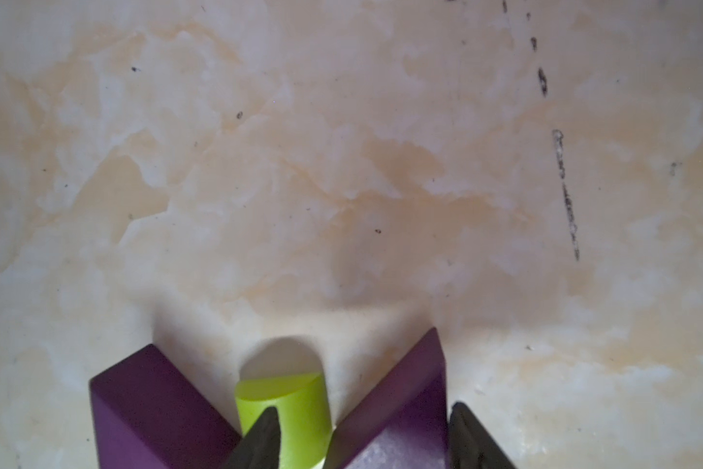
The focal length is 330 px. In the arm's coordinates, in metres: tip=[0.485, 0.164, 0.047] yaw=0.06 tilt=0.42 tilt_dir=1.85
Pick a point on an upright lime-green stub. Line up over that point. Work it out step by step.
Upright lime-green stub: pixel (289, 412)
Spot straight below the gripper: (365, 391)
Offset right in the image ≈ -0.026 m
Offset up in the image ≈ -0.005 m
Image right, in the arm's axes = (cos(yaw), sin(yaw)) = (cos(0.06), sin(0.06)) = (0.998, 0.060)
Image up, in the arm's axes = (-sin(yaw), cos(yaw)) = (-0.060, 0.998)
Move = offset right × image right + offset up × image up = -0.026 × (0.998, 0.060) + (-0.005) × (-0.060, 0.998) = (-0.026, -0.007) m
Target = tip + move = (0.485, 0.164) + (-0.026, -0.007) = (0.459, 0.157) m
Length of the move = √((-0.026)² + (-0.007)²) = 0.027 m
Already lined up (within 0.02 m)? 0.027 ≥ 0.02, so no
